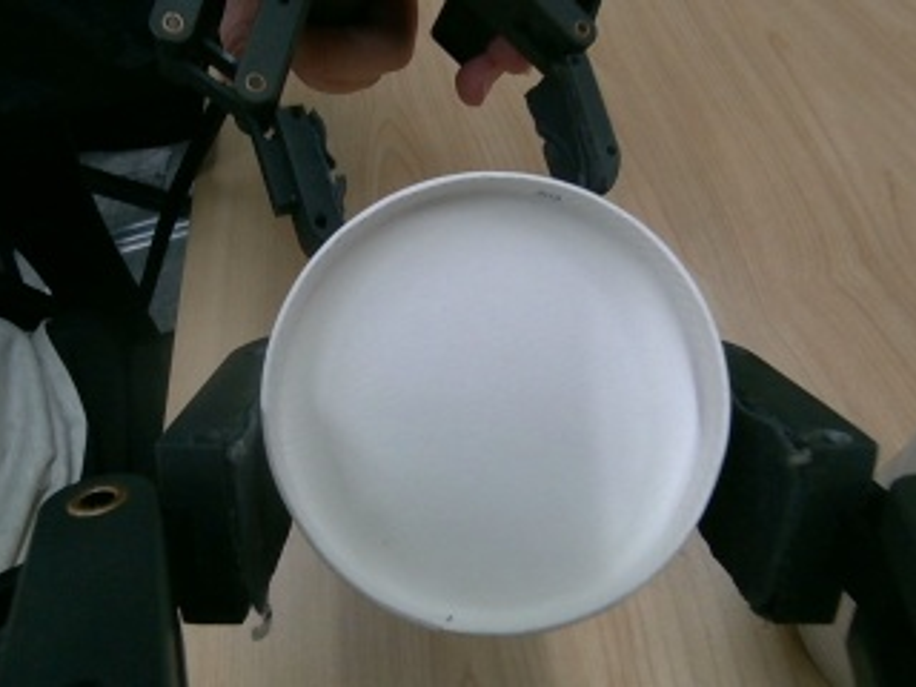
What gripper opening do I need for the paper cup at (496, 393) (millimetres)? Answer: 57 millimetres
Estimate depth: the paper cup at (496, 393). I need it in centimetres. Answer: 7.9 centimetres
